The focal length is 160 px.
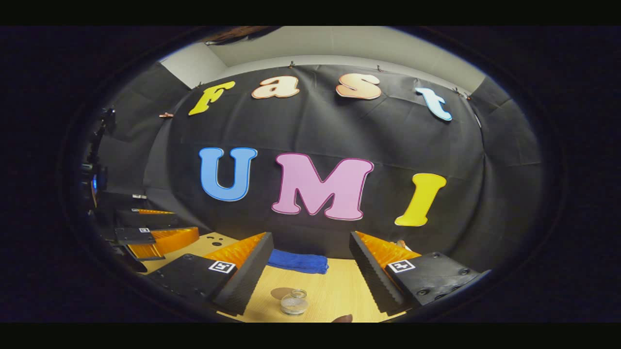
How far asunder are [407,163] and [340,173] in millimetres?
318

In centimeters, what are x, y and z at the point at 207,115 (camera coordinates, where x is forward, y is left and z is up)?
(68.9, 56.4, 48.0)

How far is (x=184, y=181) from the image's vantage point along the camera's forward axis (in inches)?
26.35

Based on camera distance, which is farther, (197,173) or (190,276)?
(197,173)

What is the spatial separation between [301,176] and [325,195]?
0.429 feet

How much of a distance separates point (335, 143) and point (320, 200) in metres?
0.271

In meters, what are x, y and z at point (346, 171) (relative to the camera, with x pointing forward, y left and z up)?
(0.621, -0.161, 0.082)

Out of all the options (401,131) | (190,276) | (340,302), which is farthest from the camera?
(401,131)

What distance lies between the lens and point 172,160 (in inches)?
24.52

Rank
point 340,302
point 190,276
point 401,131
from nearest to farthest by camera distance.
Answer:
point 190,276 < point 340,302 < point 401,131

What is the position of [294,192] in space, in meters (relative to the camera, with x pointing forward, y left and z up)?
(0.656, 0.047, -0.010)

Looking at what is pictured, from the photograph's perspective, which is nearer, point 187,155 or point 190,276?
point 190,276

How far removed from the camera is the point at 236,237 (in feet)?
2.450

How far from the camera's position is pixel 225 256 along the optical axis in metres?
0.095

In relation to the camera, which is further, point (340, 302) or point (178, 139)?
point (178, 139)

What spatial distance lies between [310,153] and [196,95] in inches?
34.41

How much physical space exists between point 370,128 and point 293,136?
0.333m

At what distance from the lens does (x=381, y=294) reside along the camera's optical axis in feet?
0.206

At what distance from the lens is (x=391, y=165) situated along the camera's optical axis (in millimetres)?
604

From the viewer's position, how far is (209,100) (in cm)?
68.3

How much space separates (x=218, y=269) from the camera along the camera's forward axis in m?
0.069

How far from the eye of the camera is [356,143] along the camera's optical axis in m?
0.608

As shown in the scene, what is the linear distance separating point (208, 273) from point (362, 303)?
0.602m
